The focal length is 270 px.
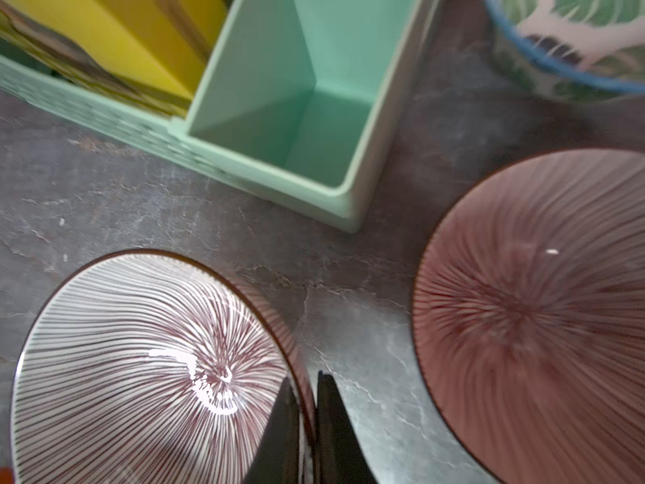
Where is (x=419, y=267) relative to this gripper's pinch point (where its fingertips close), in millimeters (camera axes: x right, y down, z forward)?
(42, -40, 7)

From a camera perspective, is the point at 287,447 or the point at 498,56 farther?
the point at 498,56

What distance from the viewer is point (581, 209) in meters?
0.113

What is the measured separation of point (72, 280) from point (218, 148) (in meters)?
0.066

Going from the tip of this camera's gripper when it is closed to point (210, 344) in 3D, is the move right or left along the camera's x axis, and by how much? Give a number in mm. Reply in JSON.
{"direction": "left", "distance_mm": 48}

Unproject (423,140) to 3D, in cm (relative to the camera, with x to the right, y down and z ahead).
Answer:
(6.0, -5.7, 16.8)

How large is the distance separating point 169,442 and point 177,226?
125mm

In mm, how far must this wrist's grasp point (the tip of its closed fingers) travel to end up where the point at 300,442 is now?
22

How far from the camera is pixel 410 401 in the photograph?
0.156m

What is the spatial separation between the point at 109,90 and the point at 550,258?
24.7 cm

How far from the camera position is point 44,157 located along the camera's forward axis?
8.71 inches

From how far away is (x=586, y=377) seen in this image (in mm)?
121

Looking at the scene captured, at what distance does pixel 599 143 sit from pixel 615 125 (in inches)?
0.47

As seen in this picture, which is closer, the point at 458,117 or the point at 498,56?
the point at 498,56

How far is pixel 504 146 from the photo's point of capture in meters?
0.161

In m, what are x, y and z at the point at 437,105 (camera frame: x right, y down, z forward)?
(0.069, -0.077, 0.169)

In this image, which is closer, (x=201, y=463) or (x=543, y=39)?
(x=201, y=463)

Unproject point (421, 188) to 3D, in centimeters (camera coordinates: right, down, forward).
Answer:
(5.8, -3.0, 16.6)

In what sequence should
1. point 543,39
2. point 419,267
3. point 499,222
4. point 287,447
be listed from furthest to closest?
point 543,39 → point 499,222 → point 419,267 → point 287,447

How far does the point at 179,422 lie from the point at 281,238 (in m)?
0.105

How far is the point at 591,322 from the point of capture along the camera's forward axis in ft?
0.418

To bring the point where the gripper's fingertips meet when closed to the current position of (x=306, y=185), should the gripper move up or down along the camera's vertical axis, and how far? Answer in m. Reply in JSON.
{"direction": "up", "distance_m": 0.066}

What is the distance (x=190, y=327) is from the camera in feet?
0.407

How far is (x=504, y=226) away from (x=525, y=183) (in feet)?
0.079

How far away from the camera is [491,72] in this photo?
166 millimetres

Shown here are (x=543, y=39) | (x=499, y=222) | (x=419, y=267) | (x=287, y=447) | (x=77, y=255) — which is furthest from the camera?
(x=77, y=255)

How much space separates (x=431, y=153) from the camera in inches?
6.56
